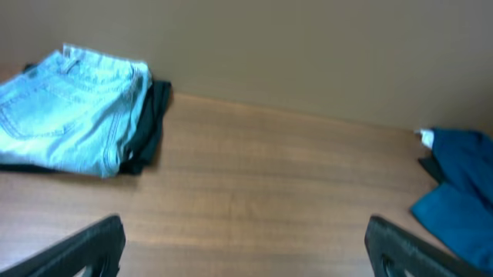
- TCP lateral offset to the black garment at (141, 147): 7.3 inches to the left
- the black garment at (141, 147) depth along approach from the jaw tips: 12.5 inches
